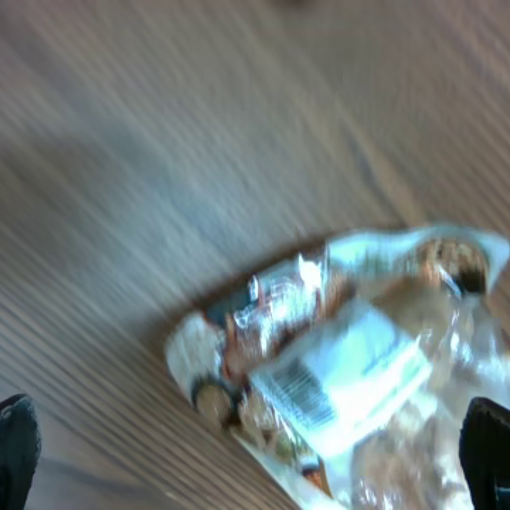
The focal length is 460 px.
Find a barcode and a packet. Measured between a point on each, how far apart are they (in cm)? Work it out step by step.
Barcode: at (298, 384), depth ≈ 15.5 cm
Packet: at (332, 363), depth ≈ 15.5 cm
Difference in the image plane ≈ 1.3 cm
Depth difference = 15.5 - 15.5 = 0.0 cm
Straight-line distance = √(difference in the image plane² + depth difference²) = √(1.3² + 0.0²) = 1.3 cm
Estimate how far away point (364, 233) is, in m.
0.202
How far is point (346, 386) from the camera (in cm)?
15.3
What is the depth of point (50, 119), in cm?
15.3
